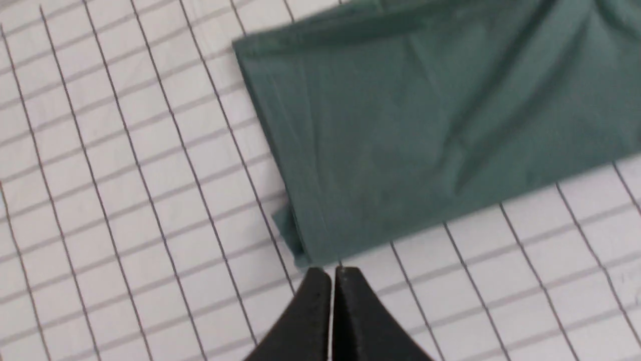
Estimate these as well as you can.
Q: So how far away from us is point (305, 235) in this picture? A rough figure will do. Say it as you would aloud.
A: Fifteen inches
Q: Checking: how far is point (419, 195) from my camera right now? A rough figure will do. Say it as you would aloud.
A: Fifteen inches
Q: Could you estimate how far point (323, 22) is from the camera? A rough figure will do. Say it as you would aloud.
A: Sixteen inches
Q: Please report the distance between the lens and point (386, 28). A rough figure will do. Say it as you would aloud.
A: Sixteen inches
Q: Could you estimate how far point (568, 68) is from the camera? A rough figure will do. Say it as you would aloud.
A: Fifteen inches
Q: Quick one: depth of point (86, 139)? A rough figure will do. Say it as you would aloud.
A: Eighteen inches
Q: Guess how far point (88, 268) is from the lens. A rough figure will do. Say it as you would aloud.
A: Seventeen inches
